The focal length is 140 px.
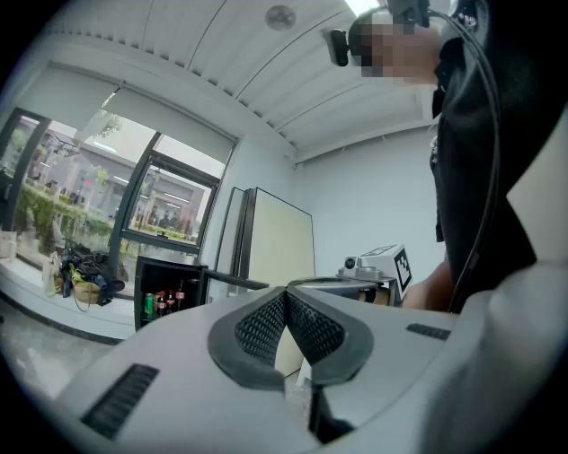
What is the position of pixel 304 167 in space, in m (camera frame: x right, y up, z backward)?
(0.337, 1.001, -2.133)

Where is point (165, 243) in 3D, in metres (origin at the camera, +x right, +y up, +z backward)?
(-1.241, -0.181, -1.160)

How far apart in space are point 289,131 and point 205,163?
4.193 feet

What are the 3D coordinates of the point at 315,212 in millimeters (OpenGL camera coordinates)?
(419, 201, -1795)

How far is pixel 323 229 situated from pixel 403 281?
154.0 cm

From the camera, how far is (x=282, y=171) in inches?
77.97

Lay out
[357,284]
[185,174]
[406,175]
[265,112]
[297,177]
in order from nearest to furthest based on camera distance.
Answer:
[357,284], [406,175], [185,174], [265,112], [297,177]

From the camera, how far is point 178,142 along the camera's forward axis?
3.896 ft

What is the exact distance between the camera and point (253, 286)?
0.60 meters

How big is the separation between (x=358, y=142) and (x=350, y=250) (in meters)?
1.50

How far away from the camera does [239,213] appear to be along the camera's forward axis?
1.37 m

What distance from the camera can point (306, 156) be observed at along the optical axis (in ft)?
6.47

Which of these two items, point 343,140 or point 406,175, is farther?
point 343,140

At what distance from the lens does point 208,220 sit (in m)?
1.46

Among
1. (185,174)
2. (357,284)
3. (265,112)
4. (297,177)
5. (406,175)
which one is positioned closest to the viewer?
(357,284)

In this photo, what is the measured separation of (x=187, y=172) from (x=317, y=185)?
5.532ft

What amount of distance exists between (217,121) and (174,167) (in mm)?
789

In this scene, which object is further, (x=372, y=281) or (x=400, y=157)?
(x=400, y=157)

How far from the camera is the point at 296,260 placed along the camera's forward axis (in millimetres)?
1392

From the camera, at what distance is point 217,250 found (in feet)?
4.13

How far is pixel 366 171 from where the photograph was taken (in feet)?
4.66

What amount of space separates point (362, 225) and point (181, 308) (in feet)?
5.73

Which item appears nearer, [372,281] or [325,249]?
[372,281]
